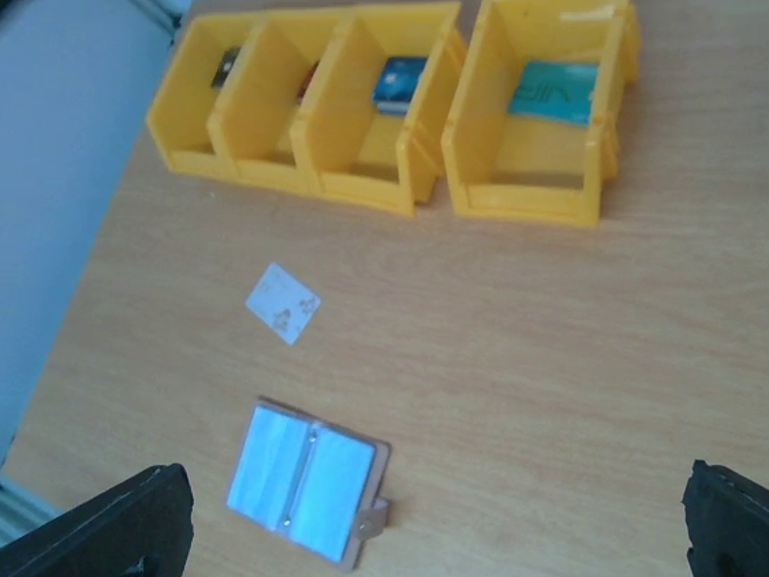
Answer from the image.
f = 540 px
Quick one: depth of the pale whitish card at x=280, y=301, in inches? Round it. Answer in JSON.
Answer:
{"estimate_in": 21}
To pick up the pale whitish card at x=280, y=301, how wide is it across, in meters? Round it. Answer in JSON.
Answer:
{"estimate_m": 0.05}
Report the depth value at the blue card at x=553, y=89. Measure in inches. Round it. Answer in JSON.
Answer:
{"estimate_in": 18}
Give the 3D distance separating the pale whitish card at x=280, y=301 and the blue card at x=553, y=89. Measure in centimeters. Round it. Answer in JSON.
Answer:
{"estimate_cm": 33}
